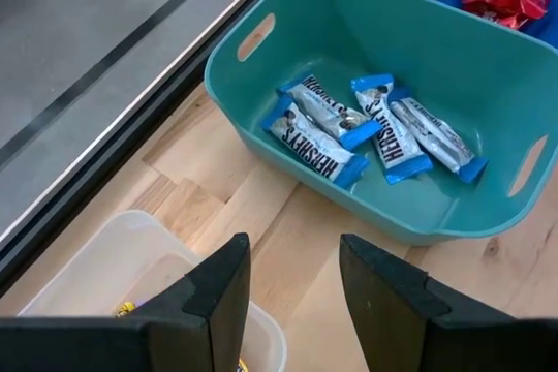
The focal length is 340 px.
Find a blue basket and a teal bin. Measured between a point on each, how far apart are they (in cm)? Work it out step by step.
Blue basket: pixel (555, 29), depth ≈ 26.3 cm
Teal bin: pixel (486, 75), depth ≈ 23.4 cm
Gap across the image ≈ 8.8 cm
Depth gap = 26.3 - 23.4 = 2.9 cm
Straight-line distance = √(gap across the image² + depth gap²) = √(8.8² + 2.9²) = 9.3 cm
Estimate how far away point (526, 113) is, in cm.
21.9
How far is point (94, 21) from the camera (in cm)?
160.7
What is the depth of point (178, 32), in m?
1.527
